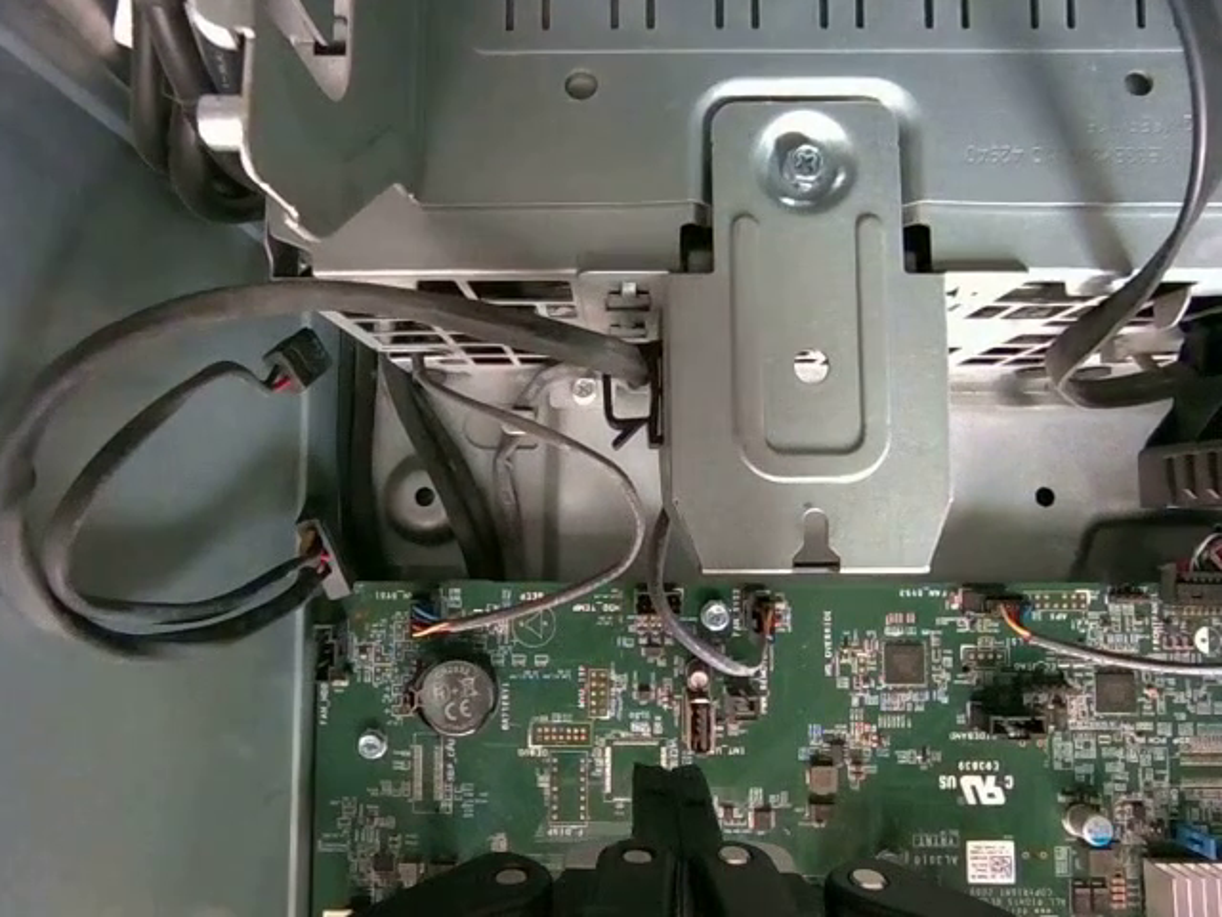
Q1. how wide the metal bracket near x=808, y=425 is (mm)? No need to be exact.
A1. 49

Q2. Which lies at the greater depth: the metal bracket near x=808, y=425 or the board near x=902, y=730?
A2. board

Q3. Give the true size of the metal bracket near x=808, y=425 along its longest axis. (in mm) No need to be exact.
A3. 81

